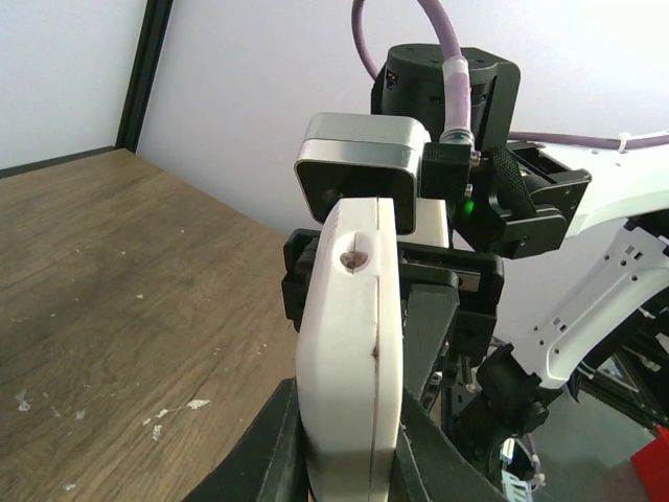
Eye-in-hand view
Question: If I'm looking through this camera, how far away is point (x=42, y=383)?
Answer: 370 mm

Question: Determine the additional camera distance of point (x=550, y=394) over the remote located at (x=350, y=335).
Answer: 410 mm

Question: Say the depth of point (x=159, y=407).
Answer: 402 mm

